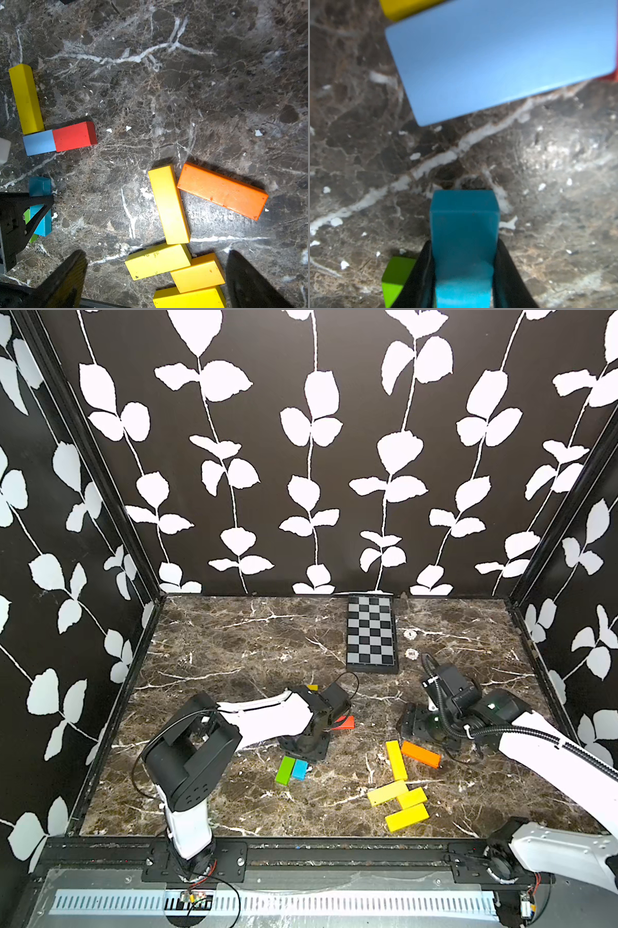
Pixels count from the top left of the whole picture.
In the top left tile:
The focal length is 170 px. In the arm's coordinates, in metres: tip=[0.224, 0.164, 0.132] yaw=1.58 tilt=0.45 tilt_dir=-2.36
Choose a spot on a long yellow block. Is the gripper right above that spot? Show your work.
Long yellow block: at (25, 98)
Going straight down, the gripper lands at: (185, 191)
Gap right in the picture ≈ -0.230 m
Gap up in the picture ≈ 0.104 m
Picture right, in the arm's axes = (cos(yaw), sin(yaw)) = (cos(1.58), sin(1.58)) = (-0.009, 1.000)
Picture up, in the arm's axes = (-sin(yaw), cos(yaw)) = (-1.000, -0.009)
Move = gap right × picture right + gap up × picture up = -0.230 × (-0.009, 1.000) + 0.104 × (-1.000, -0.009) = (-0.102, -0.231) m
New position = tip + move = (0.224, 0.164) + (-0.102, -0.231) = (0.122, -0.067) m
Length of the move = √((-0.102)² + (-0.231)²) = 0.253 m
Lined up (within 0.02 m)? 0.253 ≥ 0.02, so no
